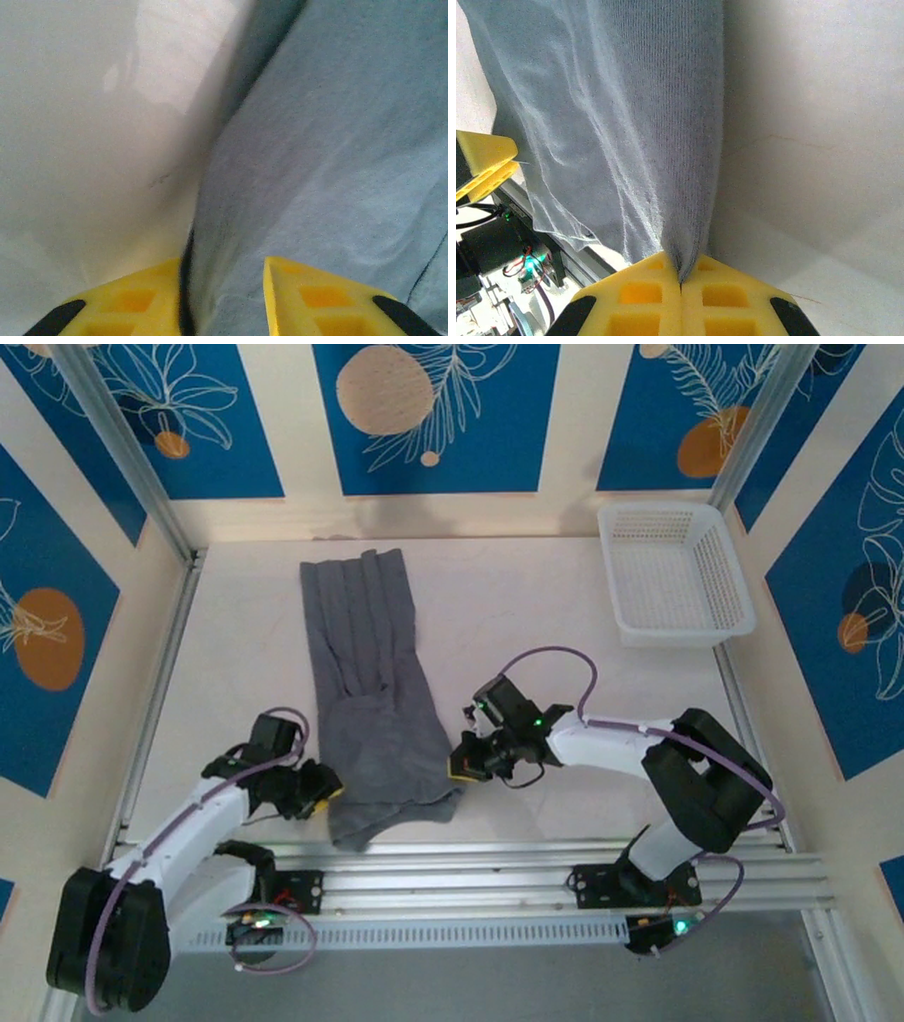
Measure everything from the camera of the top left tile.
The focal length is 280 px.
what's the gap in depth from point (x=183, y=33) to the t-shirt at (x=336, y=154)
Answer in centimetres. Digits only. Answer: 3.0
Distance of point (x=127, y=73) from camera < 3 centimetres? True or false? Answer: False
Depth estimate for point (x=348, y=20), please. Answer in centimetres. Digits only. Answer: 7.7
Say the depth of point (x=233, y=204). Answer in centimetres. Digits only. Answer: 8.4
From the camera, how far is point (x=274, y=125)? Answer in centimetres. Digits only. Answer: 7.9
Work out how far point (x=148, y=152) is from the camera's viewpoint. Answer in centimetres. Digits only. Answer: 7.1
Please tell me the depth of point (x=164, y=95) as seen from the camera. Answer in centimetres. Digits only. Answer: 6.7
